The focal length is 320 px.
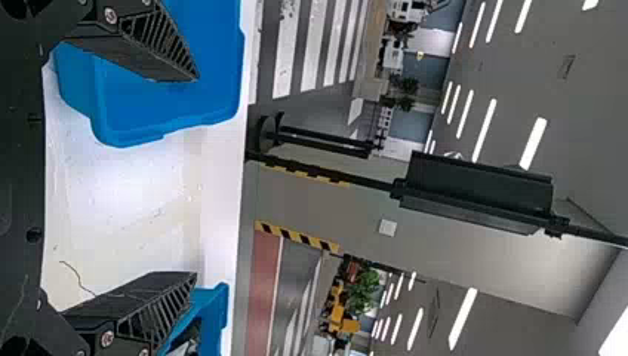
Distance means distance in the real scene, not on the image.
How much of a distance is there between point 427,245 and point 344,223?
26.82 inches

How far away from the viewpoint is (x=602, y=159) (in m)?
2.61

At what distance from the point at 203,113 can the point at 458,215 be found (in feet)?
5.50

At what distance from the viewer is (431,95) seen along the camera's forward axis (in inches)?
407.83

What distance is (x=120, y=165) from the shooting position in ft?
1.27

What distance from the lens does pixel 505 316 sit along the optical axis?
135.93 inches

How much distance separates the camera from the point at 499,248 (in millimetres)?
2374

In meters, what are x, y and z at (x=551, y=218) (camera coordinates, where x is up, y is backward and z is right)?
(-0.203, -1.535, 1.147)

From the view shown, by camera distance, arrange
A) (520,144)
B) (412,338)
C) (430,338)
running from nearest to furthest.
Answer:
(520,144), (430,338), (412,338)

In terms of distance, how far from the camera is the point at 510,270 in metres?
2.40

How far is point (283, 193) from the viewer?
2776 mm

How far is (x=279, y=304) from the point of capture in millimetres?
4462

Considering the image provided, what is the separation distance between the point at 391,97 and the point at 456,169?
9.41 metres

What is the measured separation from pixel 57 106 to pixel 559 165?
3989mm

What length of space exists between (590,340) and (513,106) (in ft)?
11.68

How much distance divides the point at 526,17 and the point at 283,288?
18.952ft

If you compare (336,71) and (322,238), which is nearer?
(322,238)

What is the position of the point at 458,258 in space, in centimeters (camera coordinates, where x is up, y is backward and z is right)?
(-64.3, -249.9, 112.8)

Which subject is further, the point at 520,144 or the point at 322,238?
the point at 520,144

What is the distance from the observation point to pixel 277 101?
2.83 meters

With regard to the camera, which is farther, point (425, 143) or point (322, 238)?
point (425, 143)

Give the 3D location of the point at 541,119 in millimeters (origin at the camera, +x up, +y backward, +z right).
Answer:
(690, -3819, 2728)

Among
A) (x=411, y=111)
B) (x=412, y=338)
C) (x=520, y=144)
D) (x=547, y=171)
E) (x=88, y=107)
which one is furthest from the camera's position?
(x=411, y=111)
